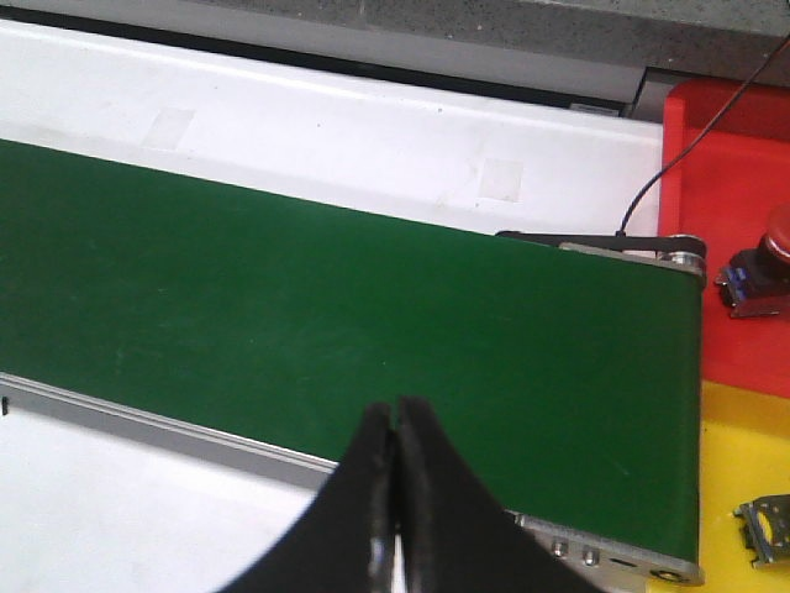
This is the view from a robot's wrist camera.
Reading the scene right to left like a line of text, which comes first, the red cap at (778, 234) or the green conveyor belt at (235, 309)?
the red cap
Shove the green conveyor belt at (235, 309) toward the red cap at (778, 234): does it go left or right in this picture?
right
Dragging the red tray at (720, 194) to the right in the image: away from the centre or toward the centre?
away from the centre
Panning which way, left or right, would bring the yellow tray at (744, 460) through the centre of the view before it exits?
right
